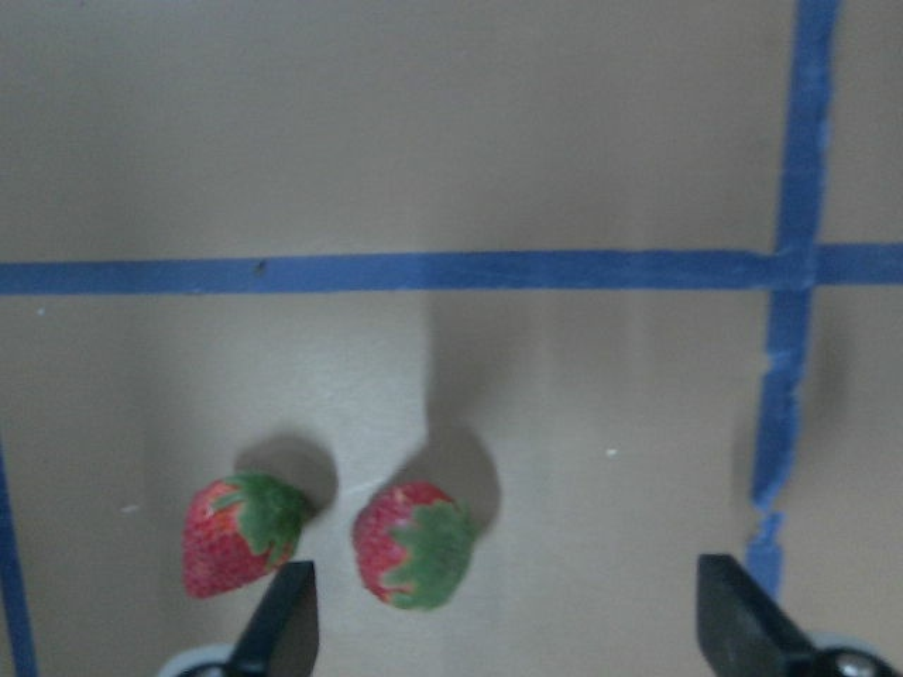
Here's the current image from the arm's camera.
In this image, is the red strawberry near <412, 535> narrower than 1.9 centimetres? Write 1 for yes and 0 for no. 0
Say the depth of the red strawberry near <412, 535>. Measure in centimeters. 16 centimetres
